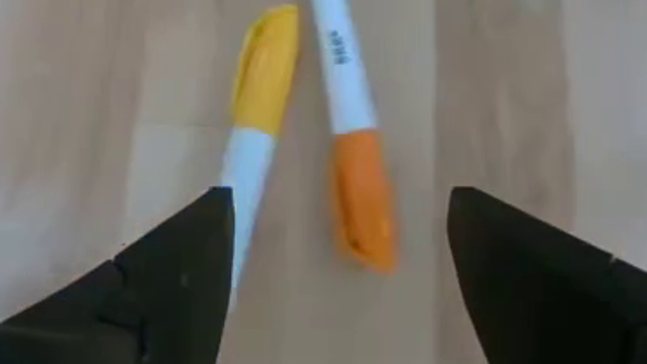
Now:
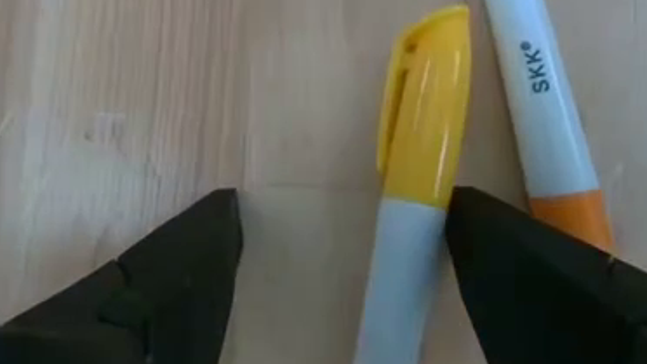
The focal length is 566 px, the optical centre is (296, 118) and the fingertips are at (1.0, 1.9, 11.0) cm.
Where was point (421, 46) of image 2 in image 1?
[266, 31]
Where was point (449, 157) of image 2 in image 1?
[279, 105]
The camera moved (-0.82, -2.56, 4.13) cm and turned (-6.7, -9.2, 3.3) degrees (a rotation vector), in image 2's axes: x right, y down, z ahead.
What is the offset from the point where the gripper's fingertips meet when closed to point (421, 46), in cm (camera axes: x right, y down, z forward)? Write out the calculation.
Same point in image 1: (266, 31)
Lens distortion: small
With the camera's turn undone = (266, 31) rotated by (6.7, 9.2, -3.3) degrees = (351, -40)
Shift in y = -40 - 46 = -86 px
Pixels from centre = -40 - 118 = -158 px
Depth = (focal length × move down - pixels from centre × move ahead) / shift = (566 × (-2.56) - (-158) × 4.13) / (-86) = (-1448.96 - (-652.54)) / (-86) = -796.42 / (-86) = 9.3 cm
Right of the camera = (x - centre x) × depth / focal length = (421 - 296) × 9.3 / 566 = 2.1 cm
Down from the camera = (y - centre y) × depth / focal length = (46 - 118) × 9.3 / 566 = -1.2 cm
From the fingertips = (right, down, depth) - fingertips = (2.1, -1.2, 9.3) - (1.0, 1.9, 11.0) = (1.1, -3.1, -1.7) cm
Would closing now pinch that exact spot? no
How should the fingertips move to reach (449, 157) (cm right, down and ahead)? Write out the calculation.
Same point in image 1: (279, 105)
Lens distortion: small
With the camera's turn undone = (279, 105) rotated by (6.7, 9.2, -3.3) degrees = (368, 36)
Shift in y = 36 - 157 = -121 px
Pixels from centre = 36 - 118 = -82 px
Depth = (focal length × move down - pixels from centre × move ahead) / shift = (566 × (-2.56) - (-82) × 4.13) / (-121) = (-1448.96 - (-338.66)) / (-121) = -1110.3 / (-121) = 9.2 cm
Right of the camera = (x - centre x) × depth / focal length = (449 - 296) × 9.2 / 566 = 2.5 cm
Down from the camera = (y - centre y) × depth / focal length = (157 - 118) × 9.2 / 566 = 0.6 cm
From the fingertips = (right, down, depth) - fingertips = (2.5, 0.6, 9.2) - (1.0, 1.9, 11.0) = (1.5, -1.3, -1.8) cm
Would closing now pinch that exact spot? maybe
